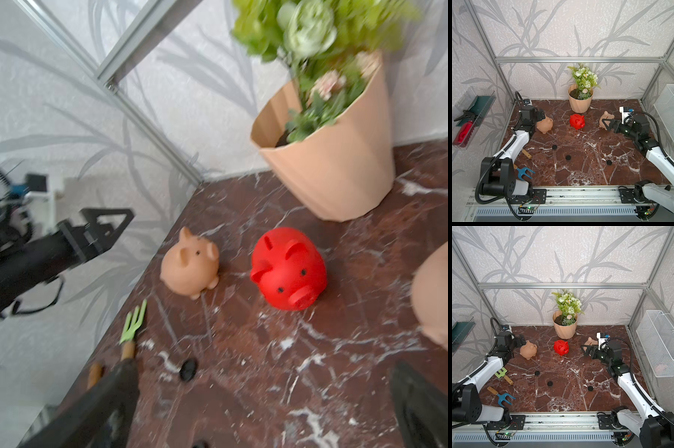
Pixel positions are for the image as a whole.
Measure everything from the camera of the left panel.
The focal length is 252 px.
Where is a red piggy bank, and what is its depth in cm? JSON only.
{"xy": [288, 268], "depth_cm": 32.4}
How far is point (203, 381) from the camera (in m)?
0.413
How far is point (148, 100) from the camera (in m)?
0.724
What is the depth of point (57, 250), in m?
0.371
